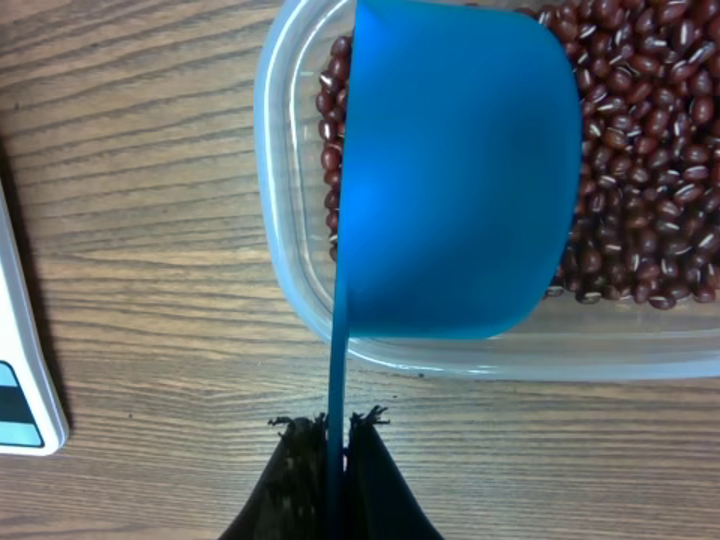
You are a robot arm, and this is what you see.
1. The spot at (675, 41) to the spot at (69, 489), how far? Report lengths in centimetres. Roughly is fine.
35
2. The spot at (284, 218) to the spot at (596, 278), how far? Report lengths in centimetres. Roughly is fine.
10
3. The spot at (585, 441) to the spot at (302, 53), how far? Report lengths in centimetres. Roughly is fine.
20
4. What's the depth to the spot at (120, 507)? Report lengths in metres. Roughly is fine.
0.27
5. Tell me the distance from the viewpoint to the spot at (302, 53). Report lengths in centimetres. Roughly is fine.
13
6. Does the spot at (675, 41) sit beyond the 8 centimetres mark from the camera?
Yes
